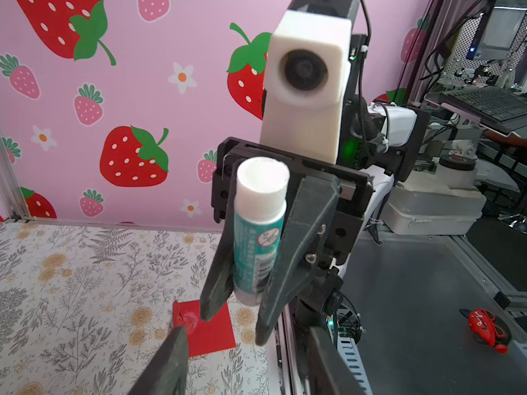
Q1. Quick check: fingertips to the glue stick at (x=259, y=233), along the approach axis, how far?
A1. I'd say 1.0 in.

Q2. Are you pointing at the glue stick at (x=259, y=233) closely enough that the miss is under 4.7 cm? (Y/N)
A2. Y.

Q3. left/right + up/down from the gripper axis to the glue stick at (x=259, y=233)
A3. Move 0.1 in right and 0.9 in up.

